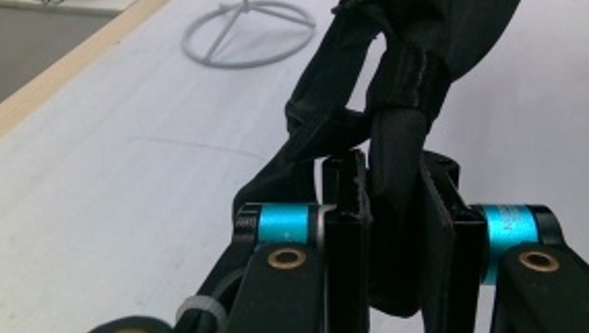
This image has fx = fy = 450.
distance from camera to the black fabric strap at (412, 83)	9 cm.
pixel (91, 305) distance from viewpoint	26 cm.
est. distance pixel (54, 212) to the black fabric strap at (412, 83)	30 cm.
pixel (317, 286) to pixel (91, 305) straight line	24 cm.
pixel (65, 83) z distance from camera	45 cm.
